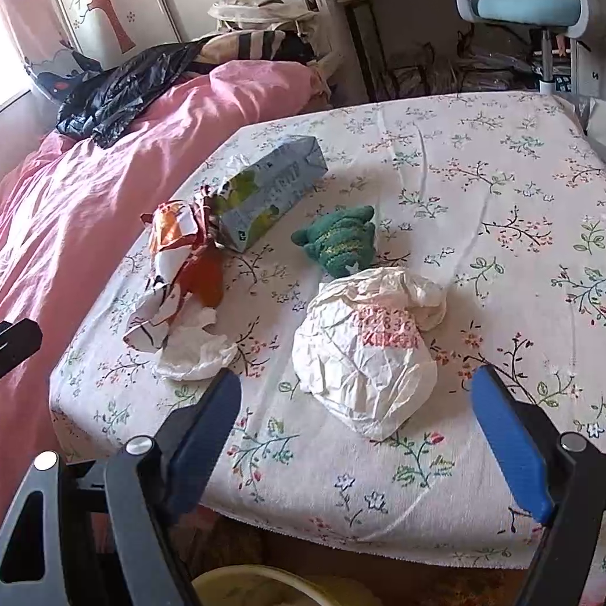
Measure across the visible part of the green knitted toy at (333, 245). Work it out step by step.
Real span ≈ 5.1 cm
Opposite edges: (307, 255), (376, 230)
Span in pixels = √((376 − 307)² + (255 − 230)²) = 73 px
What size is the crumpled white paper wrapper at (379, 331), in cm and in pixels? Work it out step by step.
Real span ≈ 8.9 cm
Opposite edges: (333, 415), (412, 273)
Span in pixels = √((412 − 333)² + (415 − 273)²) = 162 px
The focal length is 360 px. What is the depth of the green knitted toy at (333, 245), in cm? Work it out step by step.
Depth = focal length × real span ÷ span in pixels = 360 × 5.1 ÷ 73 = 25.2 cm
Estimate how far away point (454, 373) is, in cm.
17.9
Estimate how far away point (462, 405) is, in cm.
16.5
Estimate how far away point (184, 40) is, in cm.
110.4
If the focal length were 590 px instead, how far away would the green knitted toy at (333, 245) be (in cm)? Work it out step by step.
Depth = focal length × real span ÷ span in pixels = 590 × 5.1 ÷ 73 = 41.2 cm
